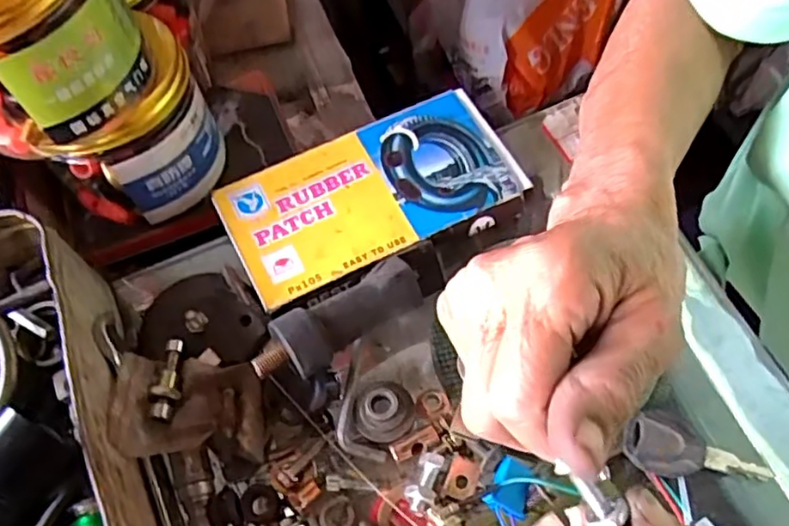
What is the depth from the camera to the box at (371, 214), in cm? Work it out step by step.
Edges: (237, 256), (499, 136)
True size across the view: about 14.3 cm
Size in the image = sqrt((499 - 237)^2 + (256 - 136)^2) = 288 px
Focal length: about 630 px
Distance from the camera = focal length * true size / size in the image = 630 * 14.3 / 288 = 31.3 cm
